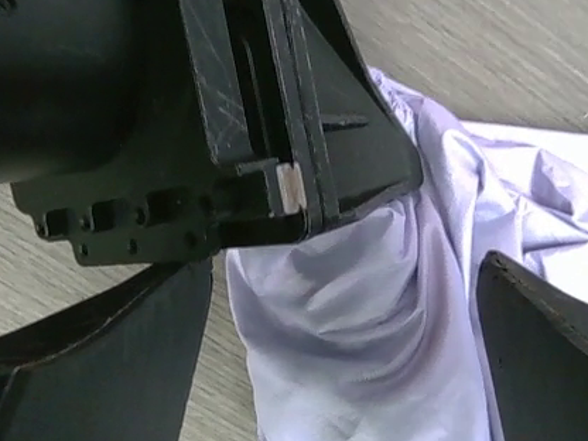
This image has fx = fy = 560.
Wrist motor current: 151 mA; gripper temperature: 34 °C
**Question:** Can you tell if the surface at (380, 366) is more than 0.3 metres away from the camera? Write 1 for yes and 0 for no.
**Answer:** 0

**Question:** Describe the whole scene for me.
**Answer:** A wrinkled, light purple-white cloth lies on a grey surface with a wood-like grain. A scuffed black mechanical part reaches in from the upper left over the cloth, and dark finger-like parts show at the lower left and right edges.

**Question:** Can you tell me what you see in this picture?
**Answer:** I see a pale lavender piece of fabric bunched up on a greyish wood-grain surface, with black mechanical parts in front of it.

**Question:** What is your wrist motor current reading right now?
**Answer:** 151 mA

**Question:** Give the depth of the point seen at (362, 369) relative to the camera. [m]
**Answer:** 0.167

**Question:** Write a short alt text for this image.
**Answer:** Black gripper parts over a crumpled pale lavender cloth on a grey wood-grain surface.

